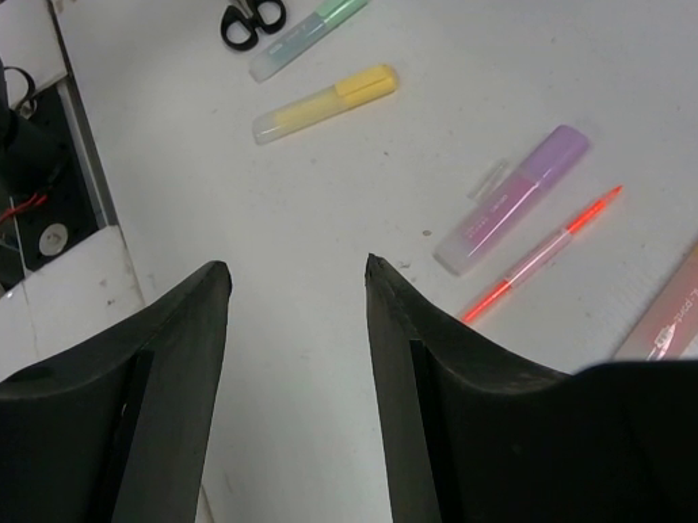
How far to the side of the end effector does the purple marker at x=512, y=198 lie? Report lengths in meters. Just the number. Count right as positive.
0.129

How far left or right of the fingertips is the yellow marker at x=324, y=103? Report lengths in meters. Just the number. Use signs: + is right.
0.013

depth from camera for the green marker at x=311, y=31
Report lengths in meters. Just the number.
0.458

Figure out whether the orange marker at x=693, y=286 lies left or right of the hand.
right

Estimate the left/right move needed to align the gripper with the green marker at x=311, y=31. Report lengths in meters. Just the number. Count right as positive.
0.003

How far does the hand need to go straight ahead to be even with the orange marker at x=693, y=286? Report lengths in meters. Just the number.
0.065

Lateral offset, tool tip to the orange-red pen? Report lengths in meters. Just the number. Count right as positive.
0.143

